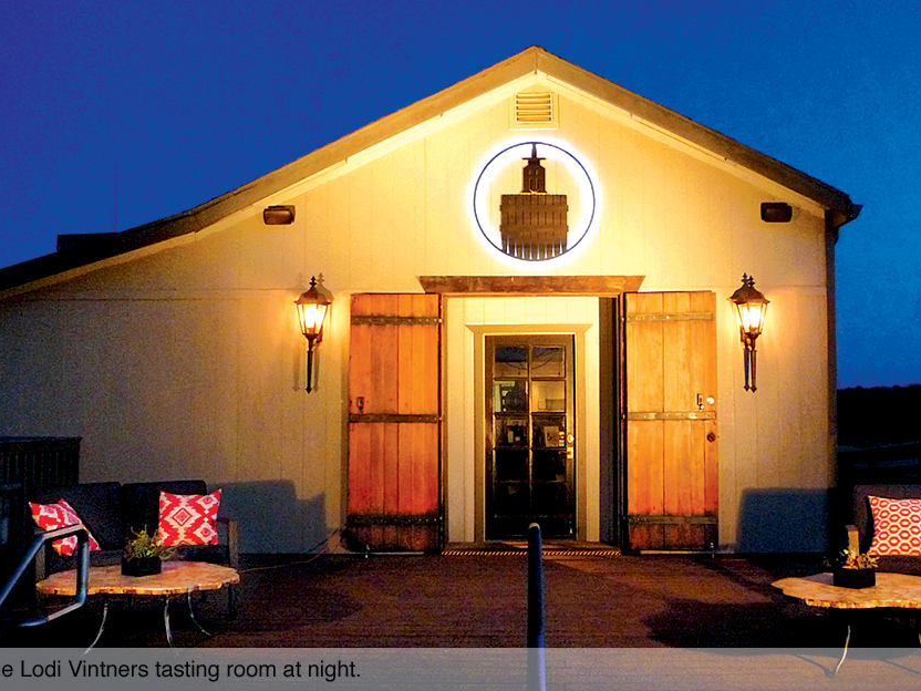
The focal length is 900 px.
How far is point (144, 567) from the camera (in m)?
4.914
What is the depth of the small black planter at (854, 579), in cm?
468.0
